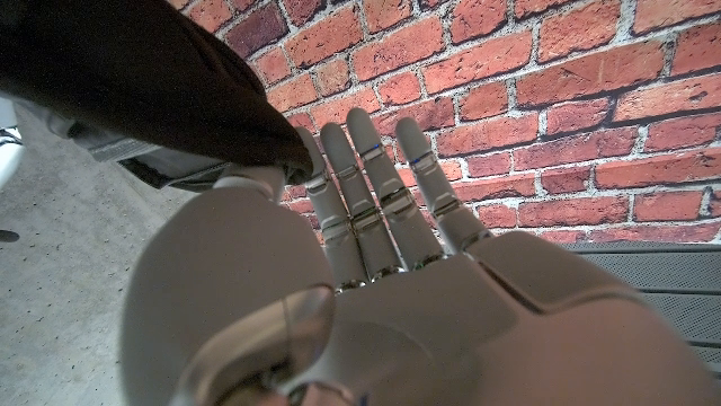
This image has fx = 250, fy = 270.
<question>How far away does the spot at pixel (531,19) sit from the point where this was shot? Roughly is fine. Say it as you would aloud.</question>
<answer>Forty centimetres</answer>
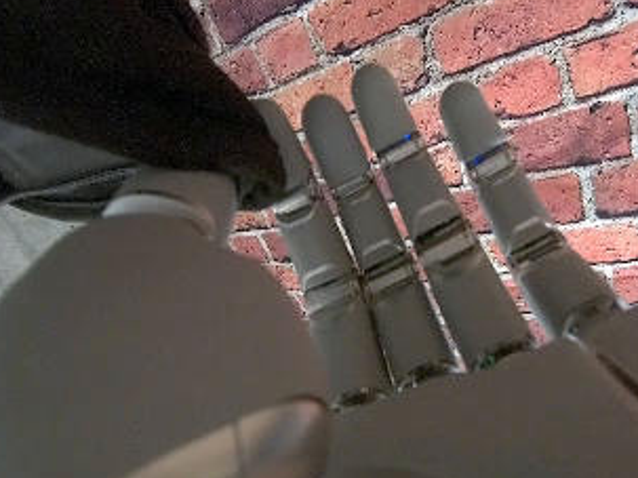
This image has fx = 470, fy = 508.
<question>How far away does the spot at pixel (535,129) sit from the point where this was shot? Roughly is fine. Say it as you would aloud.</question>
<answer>Fifty-four centimetres</answer>
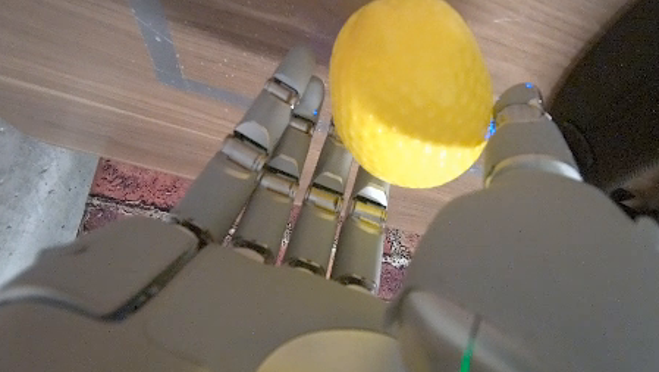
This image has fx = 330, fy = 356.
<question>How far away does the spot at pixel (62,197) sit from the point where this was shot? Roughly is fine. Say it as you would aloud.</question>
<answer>Fifty-one centimetres</answer>
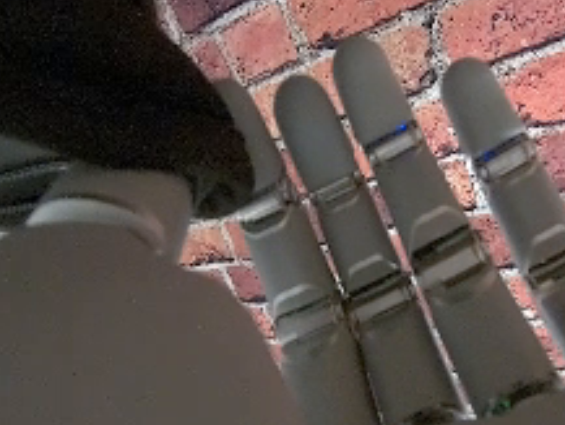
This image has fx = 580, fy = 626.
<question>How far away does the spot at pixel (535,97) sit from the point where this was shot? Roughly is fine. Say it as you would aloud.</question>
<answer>Fifty-three centimetres</answer>
